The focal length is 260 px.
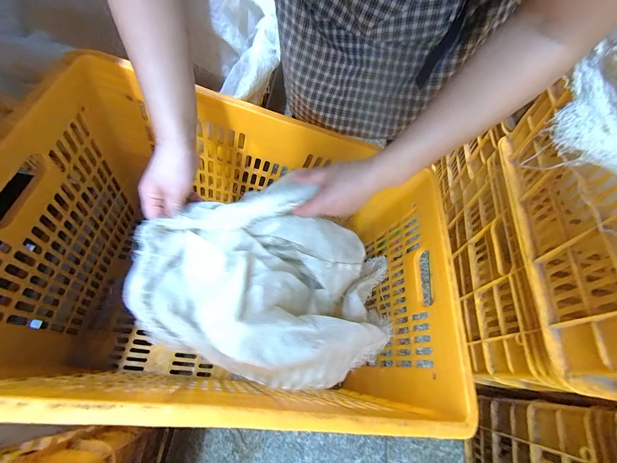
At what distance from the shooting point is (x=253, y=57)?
1.774 ft

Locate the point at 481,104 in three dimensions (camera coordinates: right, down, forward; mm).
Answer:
(174, -128, 264)

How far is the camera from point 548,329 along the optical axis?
36.6cm

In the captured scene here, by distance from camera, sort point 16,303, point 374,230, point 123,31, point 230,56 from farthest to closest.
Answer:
1. point 230,56
2. point 374,230
3. point 16,303
4. point 123,31

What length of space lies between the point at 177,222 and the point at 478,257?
0.614m

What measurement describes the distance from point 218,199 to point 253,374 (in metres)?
0.479

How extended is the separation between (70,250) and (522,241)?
0.800 metres

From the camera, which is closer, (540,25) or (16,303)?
(540,25)

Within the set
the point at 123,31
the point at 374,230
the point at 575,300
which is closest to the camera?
the point at 123,31

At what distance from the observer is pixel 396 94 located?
19.47 inches

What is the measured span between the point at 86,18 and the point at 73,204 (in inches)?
30.05

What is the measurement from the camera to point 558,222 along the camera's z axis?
1.284ft

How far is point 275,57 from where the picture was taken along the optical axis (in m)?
0.594

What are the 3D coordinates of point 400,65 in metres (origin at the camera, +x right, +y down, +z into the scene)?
(0.166, -0.299, 0.474)

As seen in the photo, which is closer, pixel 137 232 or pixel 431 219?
pixel 137 232

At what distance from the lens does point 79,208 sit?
48.2cm

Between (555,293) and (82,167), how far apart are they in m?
0.780

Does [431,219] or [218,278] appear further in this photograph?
[431,219]

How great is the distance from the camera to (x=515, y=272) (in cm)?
44.9

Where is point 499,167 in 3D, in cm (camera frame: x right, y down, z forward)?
(39.2, -13.2, 53.8)

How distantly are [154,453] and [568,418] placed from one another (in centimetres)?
73.9

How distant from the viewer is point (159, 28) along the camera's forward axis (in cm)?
29.0

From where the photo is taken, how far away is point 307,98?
1.659 ft
